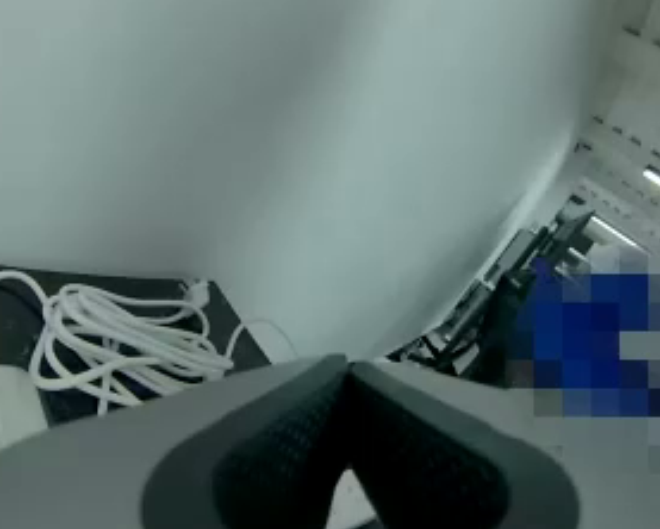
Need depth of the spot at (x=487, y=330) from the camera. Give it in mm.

Approx. 2405 millimetres.

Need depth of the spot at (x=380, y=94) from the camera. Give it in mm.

Approx. 796 millimetres.

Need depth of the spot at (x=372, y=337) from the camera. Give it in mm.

Approx. 2413 millimetres.

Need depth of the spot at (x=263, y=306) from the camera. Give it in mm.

Approx. 1090 millimetres.

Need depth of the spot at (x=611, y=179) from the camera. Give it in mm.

Approx. 5064 millimetres.

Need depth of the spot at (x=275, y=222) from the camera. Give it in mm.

Approx. 864 millimetres.

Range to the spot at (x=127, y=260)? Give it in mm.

Approx. 624 millimetres.

